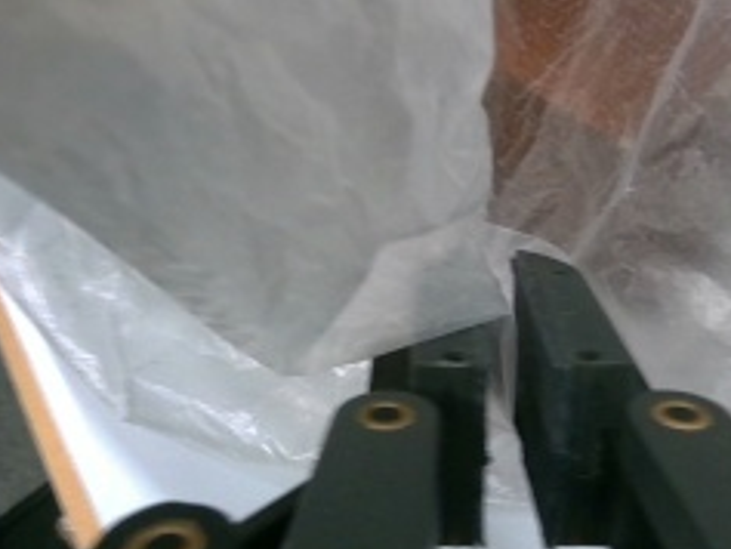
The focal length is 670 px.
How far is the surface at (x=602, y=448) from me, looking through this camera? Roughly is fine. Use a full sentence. Relative to the camera, the surface at (x=602, y=448) sits at a depth of 7cm.
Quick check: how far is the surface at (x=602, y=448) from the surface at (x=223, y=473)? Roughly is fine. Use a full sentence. The surface at (x=223, y=473) lies at a distance from the surface at (x=602, y=448) of about 10cm.
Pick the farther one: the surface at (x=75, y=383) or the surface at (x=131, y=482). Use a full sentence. Of the surface at (x=75, y=383) and the surface at (x=131, y=482), the one sitting further away is the surface at (x=75, y=383).
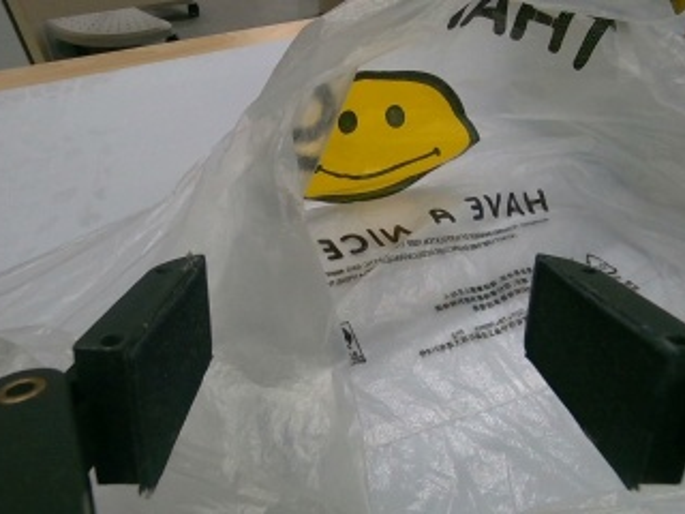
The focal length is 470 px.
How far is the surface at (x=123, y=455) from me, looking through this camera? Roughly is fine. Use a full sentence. Relative to the camera, the surface at (x=123, y=455) sits at a depth of 7cm.
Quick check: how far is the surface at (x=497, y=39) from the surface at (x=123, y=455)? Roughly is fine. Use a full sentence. The surface at (x=123, y=455) lies at a distance from the surface at (x=497, y=39) of about 23cm.
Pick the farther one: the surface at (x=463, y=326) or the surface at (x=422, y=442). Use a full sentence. Of the surface at (x=463, y=326) and the surface at (x=422, y=442), the one sitting further away is the surface at (x=463, y=326).
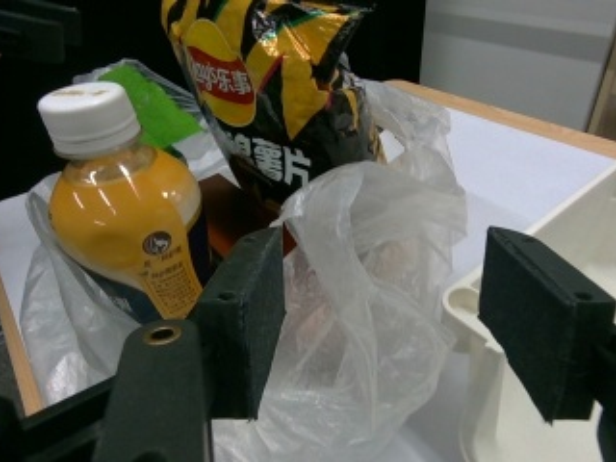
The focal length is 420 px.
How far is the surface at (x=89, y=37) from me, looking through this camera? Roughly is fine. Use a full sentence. Relative to the camera, the surface at (x=89, y=37) sits at a depth of 110cm.
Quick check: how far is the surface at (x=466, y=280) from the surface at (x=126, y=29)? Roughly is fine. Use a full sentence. The surface at (x=126, y=29) lies at a distance from the surface at (x=466, y=280) of about 123cm.
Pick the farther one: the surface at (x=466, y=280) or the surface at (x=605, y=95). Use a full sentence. Of the surface at (x=466, y=280) and the surface at (x=605, y=95), the one sitting further away is the surface at (x=605, y=95).
